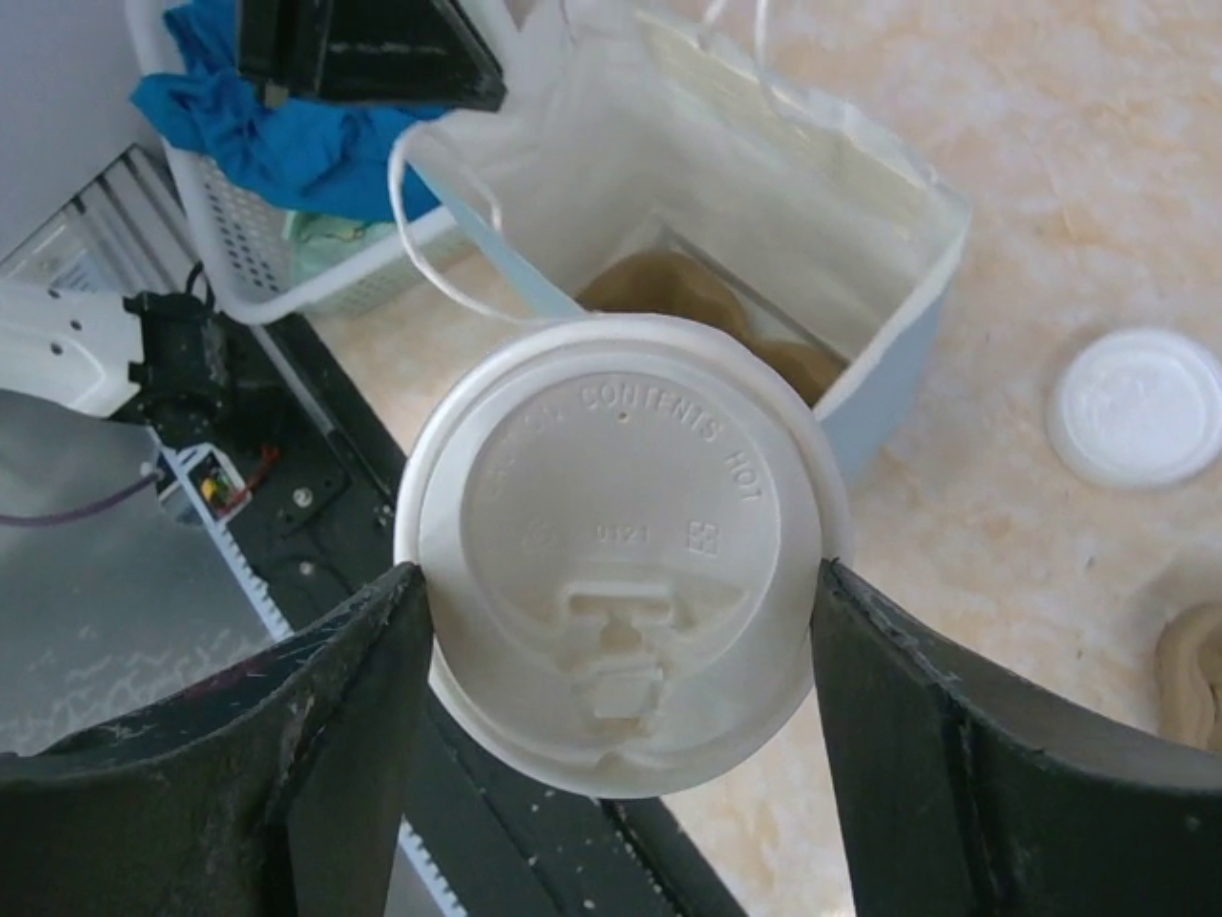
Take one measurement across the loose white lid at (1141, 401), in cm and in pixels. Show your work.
Physical size ≈ 9.6 cm
Endpoints: (1141, 327), (1141, 490)
Apparent size = 490 − 327 = 163 px
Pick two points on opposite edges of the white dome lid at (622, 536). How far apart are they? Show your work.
Physical size ≈ 8.8 cm
Endpoints: (563, 324), (693, 786)
Apparent size = √((693 − 563)² + (786 − 324)²) = 480 px
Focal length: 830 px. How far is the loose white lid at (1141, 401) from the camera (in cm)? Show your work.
Depth = focal length × physical size / apparent size = 830 × 9.6 / 163 = 48.9 cm
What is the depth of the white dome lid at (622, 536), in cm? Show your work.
Depth = focal length × physical size / apparent size = 830 × 8.8 / 480 = 15.2 cm
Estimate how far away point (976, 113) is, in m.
0.58
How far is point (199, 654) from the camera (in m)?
0.62
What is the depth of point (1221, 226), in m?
0.53
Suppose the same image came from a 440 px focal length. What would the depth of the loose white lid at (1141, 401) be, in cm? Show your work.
Depth = focal length × physical size / apparent size = 440 × 9.6 / 163 = 25.9 cm
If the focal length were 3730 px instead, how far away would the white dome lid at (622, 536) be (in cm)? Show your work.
Depth = focal length × physical size / apparent size = 3730 × 8.8 / 480 = 68.4 cm
